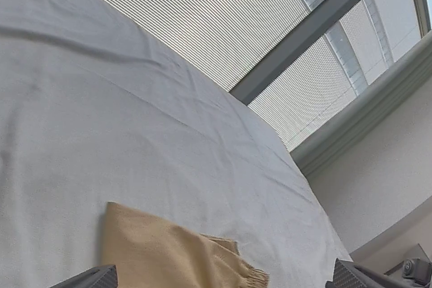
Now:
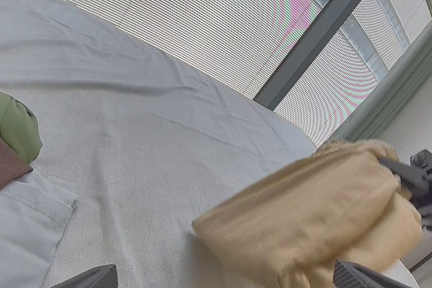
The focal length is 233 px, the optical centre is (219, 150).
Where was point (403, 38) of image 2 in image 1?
[387, 55]
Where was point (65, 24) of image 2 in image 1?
out of view
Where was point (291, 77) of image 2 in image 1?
[269, 75]
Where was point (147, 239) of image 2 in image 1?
[51, 212]
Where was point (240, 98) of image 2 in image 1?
[214, 86]
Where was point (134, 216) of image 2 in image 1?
[42, 183]
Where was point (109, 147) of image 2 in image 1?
[36, 102]
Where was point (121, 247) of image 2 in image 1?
[14, 215]
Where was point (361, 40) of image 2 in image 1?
[344, 50]
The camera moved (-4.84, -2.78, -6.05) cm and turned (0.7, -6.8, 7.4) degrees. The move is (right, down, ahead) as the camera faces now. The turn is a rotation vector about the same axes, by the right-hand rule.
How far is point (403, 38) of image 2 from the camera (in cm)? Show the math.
Match in image 1: (387, 55)
Lens distortion: too large to triangulate
Depth by eye ≈ 143.6 cm
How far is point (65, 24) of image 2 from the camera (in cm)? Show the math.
Match in image 1: out of view, so can't triangulate
Depth by eye ≈ 61.1 cm
